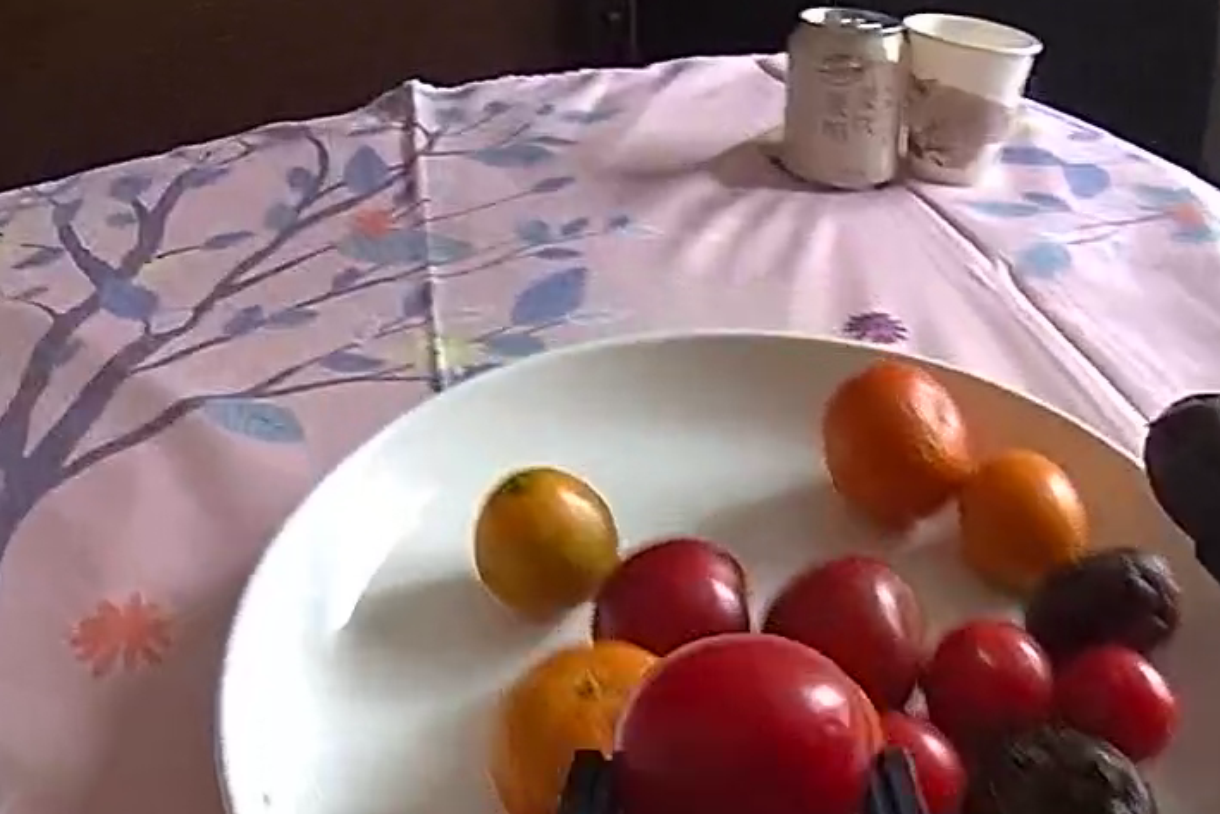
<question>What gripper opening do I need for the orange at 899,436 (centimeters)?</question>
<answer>4.3 cm</answer>
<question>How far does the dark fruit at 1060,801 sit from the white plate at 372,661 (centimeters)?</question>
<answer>16.7 cm</answer>
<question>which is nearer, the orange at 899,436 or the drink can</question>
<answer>The orange</answer>
